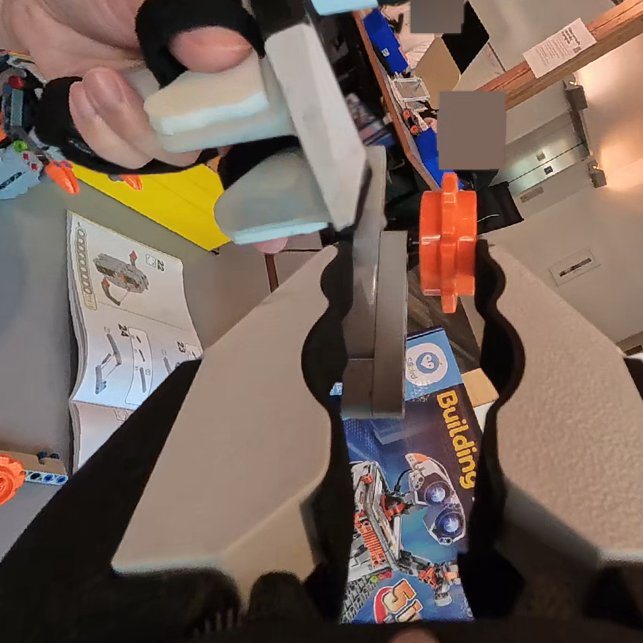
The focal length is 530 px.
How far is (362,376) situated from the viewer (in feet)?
0.457

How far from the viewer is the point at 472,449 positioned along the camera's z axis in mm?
471

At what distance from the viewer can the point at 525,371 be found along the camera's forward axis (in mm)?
86

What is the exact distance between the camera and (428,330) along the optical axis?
52.8 cm

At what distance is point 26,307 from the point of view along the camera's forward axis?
44.6cm

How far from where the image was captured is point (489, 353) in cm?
10.2

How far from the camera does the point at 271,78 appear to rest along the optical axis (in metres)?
0.160

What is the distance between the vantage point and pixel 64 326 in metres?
0.466

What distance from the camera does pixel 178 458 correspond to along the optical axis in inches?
3.23
